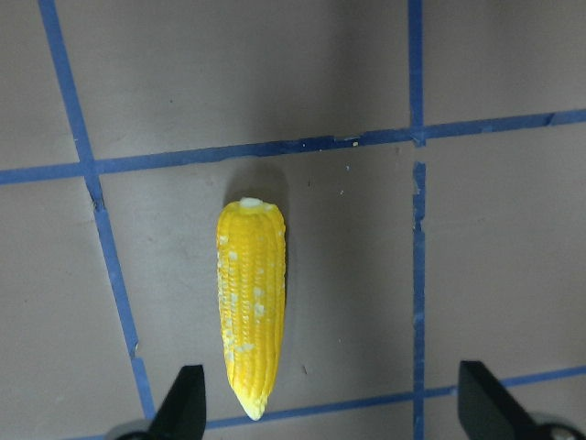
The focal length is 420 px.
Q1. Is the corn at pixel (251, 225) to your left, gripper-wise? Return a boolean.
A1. true

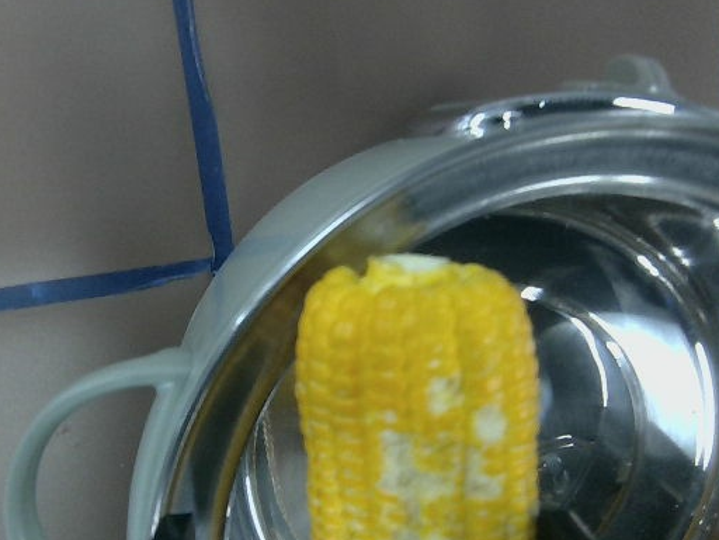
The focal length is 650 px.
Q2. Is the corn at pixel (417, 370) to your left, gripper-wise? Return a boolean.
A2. false

